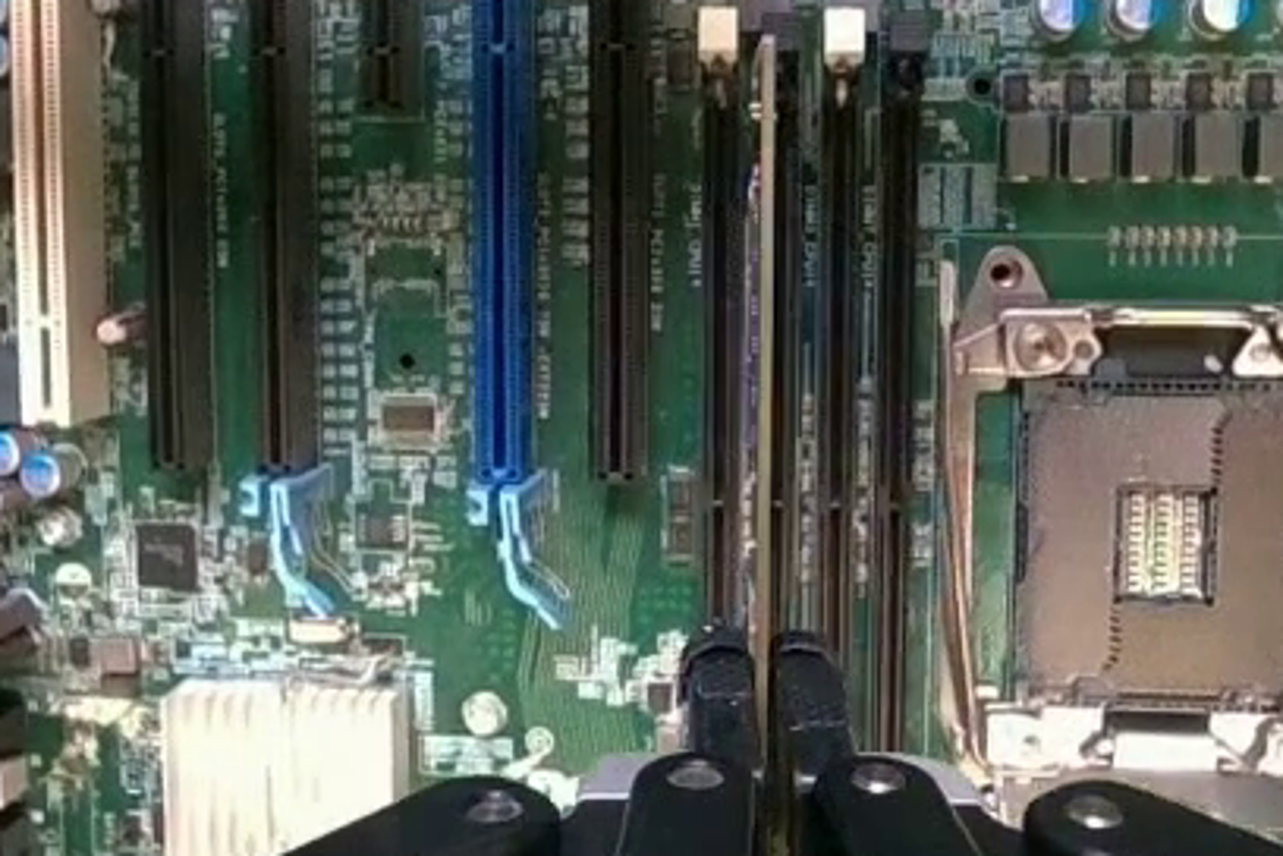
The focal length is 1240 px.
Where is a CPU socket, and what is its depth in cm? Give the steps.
Location: (1171, 492)
Opposite edges: (1164, 776), (1173, 307)
Size in the image = √((1173 − 1164)² + (776 − 307)²) = 469 px
True size ≈ 8.2 cm
Distance = focal length × true size ÷ size in the image = 1240 × 8.2 ÷ 469 = 21.7 cm
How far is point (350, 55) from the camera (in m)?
0.225
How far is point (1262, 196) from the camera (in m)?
0.211
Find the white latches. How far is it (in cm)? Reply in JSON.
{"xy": [715, 36], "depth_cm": 20.0}
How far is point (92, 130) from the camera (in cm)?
22.4
